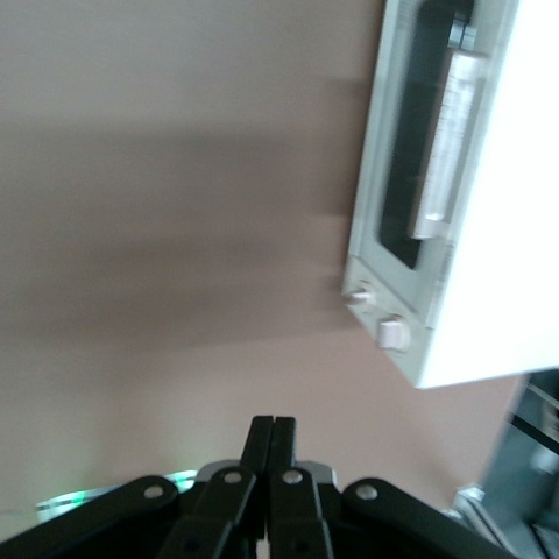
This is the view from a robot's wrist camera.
On screen, must the handle at 450,121 move down or up to reach the knob at 393,334?
down
Would a 4 centimetres gap between the fingers be too small for the knob at 393,334? Write 1 for yes and 0 for no.
0
Would moving the handle at 450,121 left or right bring it to the horizontal centre of the image?
left
answer left or right: which way must the knob at 393,334 move to be horizontally centred in the image?
left
